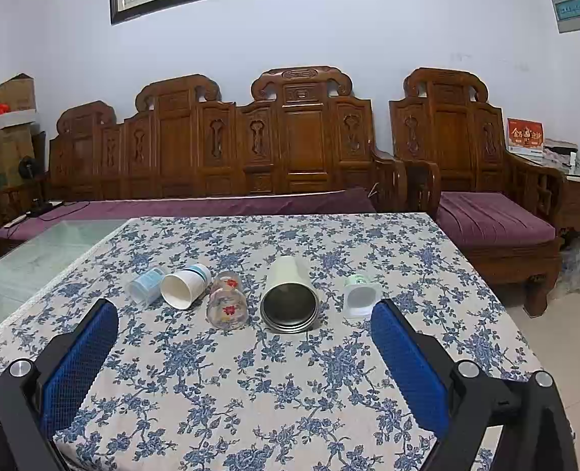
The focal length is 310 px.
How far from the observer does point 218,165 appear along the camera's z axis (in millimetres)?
1599

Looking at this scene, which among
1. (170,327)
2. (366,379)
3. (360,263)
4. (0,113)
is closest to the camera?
(366,379)

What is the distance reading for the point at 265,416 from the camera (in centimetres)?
33.5

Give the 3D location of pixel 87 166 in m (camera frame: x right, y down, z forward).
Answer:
(-1.303, -0.440, 1.680)

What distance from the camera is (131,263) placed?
70.0 centimetres

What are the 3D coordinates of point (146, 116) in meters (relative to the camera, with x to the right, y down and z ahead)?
(-0.824, -0.695, 1.584)

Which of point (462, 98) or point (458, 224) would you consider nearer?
point (458, 224)

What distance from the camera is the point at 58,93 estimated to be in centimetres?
158.0

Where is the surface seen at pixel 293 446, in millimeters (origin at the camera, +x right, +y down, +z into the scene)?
(13, 238, 293)

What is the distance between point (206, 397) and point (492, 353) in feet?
1.396

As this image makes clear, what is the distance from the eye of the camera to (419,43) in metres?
1.349

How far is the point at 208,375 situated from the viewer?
394mm

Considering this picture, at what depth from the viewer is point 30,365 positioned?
0.192 feet

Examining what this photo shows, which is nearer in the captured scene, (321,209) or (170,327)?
(170,327)

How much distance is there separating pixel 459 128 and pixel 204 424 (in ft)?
5.587

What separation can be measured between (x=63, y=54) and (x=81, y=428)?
232.1 cm

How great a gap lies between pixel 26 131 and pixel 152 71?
1086 millimetres

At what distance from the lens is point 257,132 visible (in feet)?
5.097

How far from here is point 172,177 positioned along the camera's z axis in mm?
1633

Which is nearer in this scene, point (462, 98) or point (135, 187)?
point (462, 98)

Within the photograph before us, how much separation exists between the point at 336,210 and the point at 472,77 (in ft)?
3.663

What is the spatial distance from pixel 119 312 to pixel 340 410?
0.433m

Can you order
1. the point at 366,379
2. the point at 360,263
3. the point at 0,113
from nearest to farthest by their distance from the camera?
1. the point at 366,379
2. the point at 360,263
3. the point at 0,113
